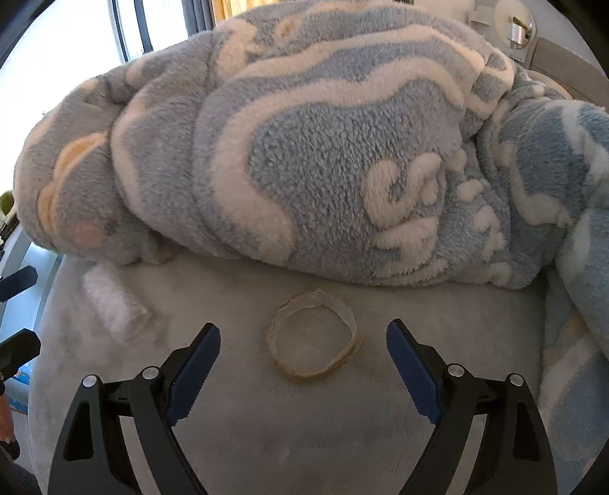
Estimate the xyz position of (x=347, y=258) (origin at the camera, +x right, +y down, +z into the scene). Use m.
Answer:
(0.021, 0.005, 0.117)

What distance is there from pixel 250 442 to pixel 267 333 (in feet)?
0.213

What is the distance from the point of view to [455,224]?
117 mm

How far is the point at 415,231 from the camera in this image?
0.110 metres

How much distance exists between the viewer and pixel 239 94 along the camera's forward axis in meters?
0.102

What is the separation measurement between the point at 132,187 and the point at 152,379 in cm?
10.4

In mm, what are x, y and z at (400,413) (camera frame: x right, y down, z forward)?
(52, 88, 97)

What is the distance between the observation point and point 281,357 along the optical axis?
0.121m

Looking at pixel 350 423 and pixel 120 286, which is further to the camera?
pixel 120 286

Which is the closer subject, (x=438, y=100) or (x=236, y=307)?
(x=438, y=100)

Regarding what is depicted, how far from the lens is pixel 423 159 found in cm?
9.7

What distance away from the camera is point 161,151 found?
102 millimetres

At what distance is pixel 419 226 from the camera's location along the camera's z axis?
0.109 metres

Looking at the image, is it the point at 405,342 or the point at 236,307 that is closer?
the point at 405,342

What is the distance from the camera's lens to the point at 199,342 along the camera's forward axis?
8.8cm

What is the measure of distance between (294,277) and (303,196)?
0.068m

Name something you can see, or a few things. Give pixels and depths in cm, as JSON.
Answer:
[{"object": "heaped fleece blanket", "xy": [303, 151], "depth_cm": 9.5}]

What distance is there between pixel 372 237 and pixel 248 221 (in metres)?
0.057
